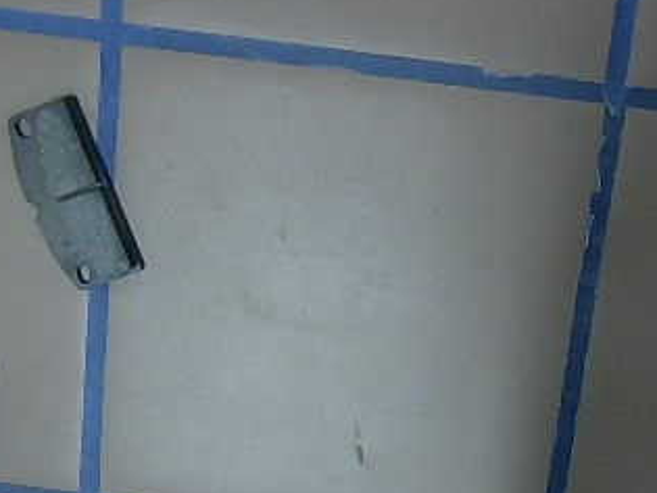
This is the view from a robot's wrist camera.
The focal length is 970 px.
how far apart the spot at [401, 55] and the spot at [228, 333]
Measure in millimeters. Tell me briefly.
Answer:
My estimate is 160 mm.
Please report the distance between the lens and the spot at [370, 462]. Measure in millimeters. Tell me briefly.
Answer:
I'd estimate 492 mm.
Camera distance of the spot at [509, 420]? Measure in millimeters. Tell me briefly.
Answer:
479 mm or so.
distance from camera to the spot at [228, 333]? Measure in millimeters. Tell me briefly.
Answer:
Close to 493 mm.
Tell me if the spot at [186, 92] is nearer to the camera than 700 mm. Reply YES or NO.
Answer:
YES
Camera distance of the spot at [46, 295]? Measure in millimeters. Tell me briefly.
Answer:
503 mm or so.
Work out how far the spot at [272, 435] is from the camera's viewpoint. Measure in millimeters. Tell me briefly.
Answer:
I'd estimate 497 mm.
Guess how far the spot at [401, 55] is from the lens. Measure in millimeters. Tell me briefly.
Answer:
I'd estimate 462 mm.
